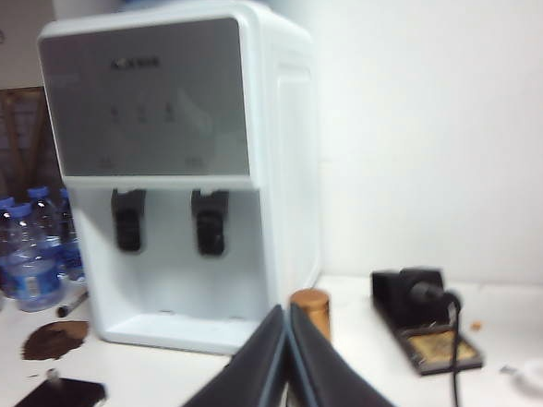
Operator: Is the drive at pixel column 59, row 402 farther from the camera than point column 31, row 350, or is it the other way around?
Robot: point column 31, row 350
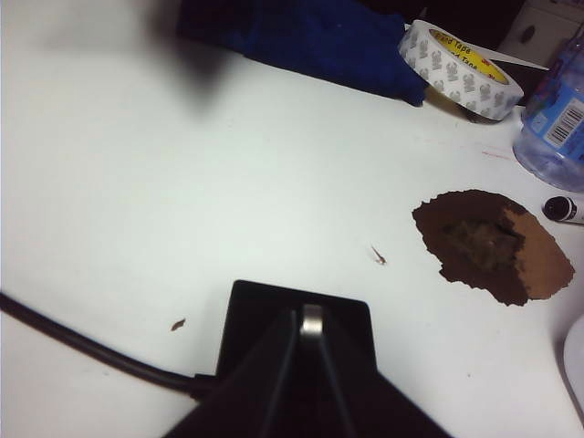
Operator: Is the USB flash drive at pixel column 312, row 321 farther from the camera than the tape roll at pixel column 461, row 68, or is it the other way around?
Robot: tape roll
